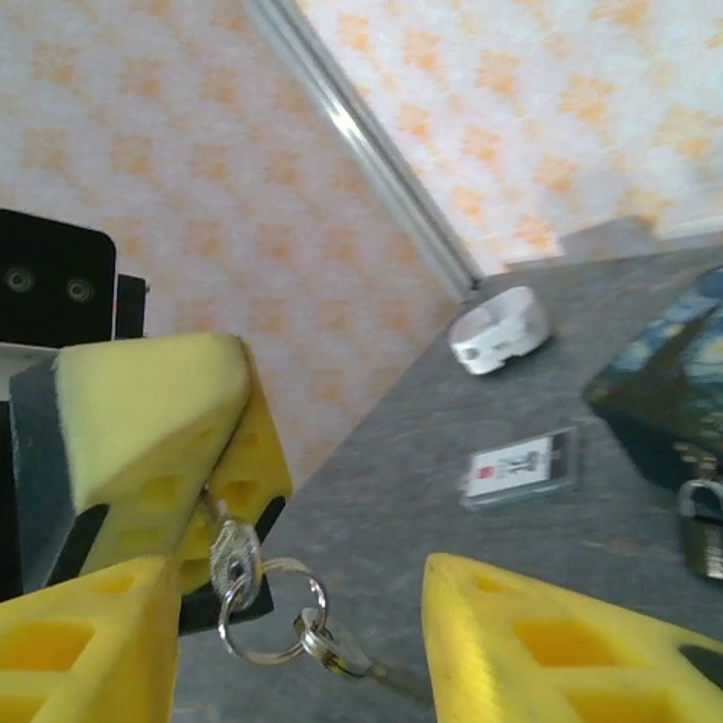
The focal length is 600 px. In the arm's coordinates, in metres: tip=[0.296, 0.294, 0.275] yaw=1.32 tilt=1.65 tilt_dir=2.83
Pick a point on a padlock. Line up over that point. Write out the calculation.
Padlock: at (716, 526)
Spot straight below the gripper: below the picture
Offset right in the picture ~ 0.095 m
Offset up in the picture ~ 0.177 m
Picture right, in the arm's axes = (cos(yaw), sin(yaw)) = (cos(1.32), sin(1.32)) = (0.248, 0.969)
Picture up, in the arm's axes = (-sin(yaw), cos(yaw)) = (-0.969, 0.248)
Move = offset right * picture right + offset up * picture up = 0.095 * (0.248, 0.969) + 0.177 * (-0.969, 0.248) = (-0.148, 0.136) m
Target = tip + move = (0.296, 0.294) + (-0.148, 0.136) = (0.148, 0.430) m
Length of the move = sqrt((-0.148)**2 + 0.136**2) = 0.201 m
Already lined up (within 0.02 m)? 0.201 >= 0.02, so no
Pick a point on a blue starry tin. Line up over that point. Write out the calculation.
Blue starry tin: at (705, 382)
Spot straight below the gripper: below the picture
Offset right in the picture ~ 0.138 m
Offset up in the picture ~ 0.216 m
Picture right, in the arm's axes = (cos(yaw), sin(yaw)) = (cos(1.32), sin(1.32)) = (0.248, 0.969)
Picture up, in the arm's axes = (-sin(yaw), cos(yaw)) = (-0.969, 0.248)
Move = offset right * picture right + offset up * picture up = 0.138 * (0.248, 0.969) + 0.216 * (-0.969, 0.248) = (-0.175, 0.187) m
Target = tip + move = (0.296, 0.294) + (-0.175, 0.187) = (0.121, 0.481) m
Length of the move = sqrt((-0.175)**2 + 0.187**2) = 0.256 m
Already lined up (within 0.02 m)? 0.256 >= 0.02, so no
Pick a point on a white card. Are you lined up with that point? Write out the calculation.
White card: at (523, 467)
Spot straight below the gripper: below the picture
Offset right in the picture ~ 0.031 m
Offset up in the picture ~ 0.324 m
Picture right, in the arm's axes = (cos(yaw), sin(yaw)) = (cos(1.32), sin(1.32)) = (0.248, 0.969)
Picture up, in the arm's axes = (-sin(yaw), cos(yaw)) = (-0.969, 0.248)
Move = offset right * picture right + offset up * picture up = 0.031 * (0.248, 0.969) + 0.324 * (-0.969, 0.248) = (-0.306, 0.110) m
Target = tip + move = (0.296, 0.294) + (-0.306, 0.110) = (-0.010, 0.404) m
Length of the move = sqrt((-0.306)**2 + 0.110**2) = 0.325 m
Lined up (within 0.02 m)? 0.325 >= 0.02, so no
